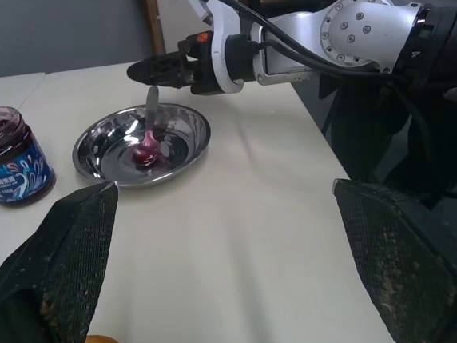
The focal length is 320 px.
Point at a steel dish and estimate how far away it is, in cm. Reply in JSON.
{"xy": [98, 141], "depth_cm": 33.4}
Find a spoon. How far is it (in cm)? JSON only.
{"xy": [150, 129], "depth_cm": 33.7}
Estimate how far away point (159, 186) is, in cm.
29.3
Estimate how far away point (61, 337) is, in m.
0.061
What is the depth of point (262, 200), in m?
0.268
